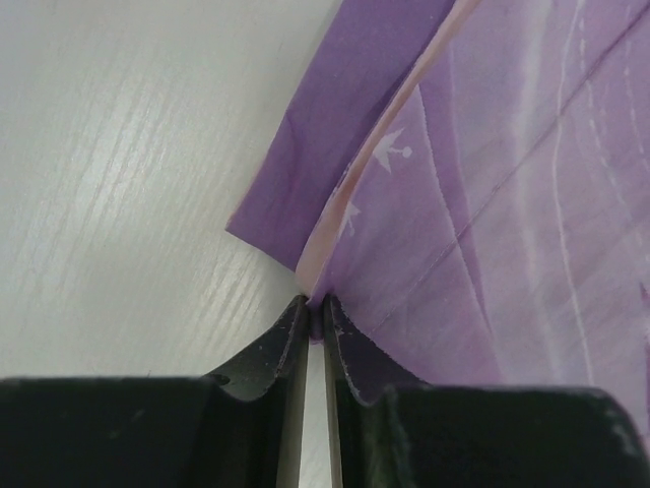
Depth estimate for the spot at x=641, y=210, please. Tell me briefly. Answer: The spot at x=641, y=210 sits about 14.2cm away.
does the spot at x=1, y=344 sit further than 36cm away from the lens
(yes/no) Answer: no
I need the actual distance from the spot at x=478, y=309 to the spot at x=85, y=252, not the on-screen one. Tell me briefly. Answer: The distance is about 14.9cm.
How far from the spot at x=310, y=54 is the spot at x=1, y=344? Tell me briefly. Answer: Approximately 16.2cm.
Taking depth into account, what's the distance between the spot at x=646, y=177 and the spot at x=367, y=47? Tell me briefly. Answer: approx 10.6cm
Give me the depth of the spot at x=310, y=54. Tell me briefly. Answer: 13.2cm.
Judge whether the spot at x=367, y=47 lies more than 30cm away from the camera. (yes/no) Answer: no
